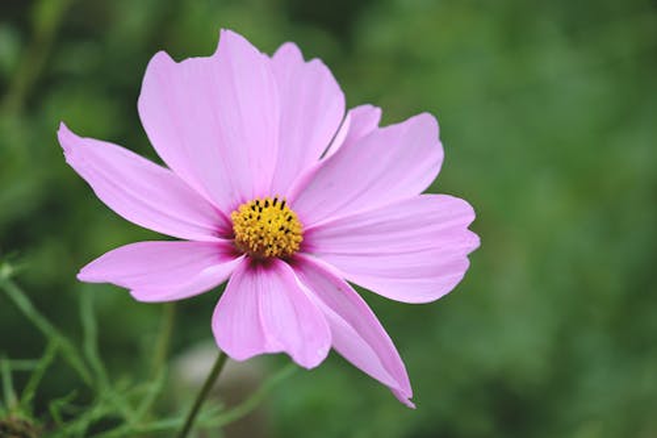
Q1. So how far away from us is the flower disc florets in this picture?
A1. approximately 26.4 cm

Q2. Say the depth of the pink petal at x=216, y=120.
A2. approximately 26.3 cm

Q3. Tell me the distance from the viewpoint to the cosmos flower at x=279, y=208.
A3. approximately 26.9 cm

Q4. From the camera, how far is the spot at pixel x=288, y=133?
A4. approximately 27.4 cm

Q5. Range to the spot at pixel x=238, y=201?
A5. approximately 27.4 cm

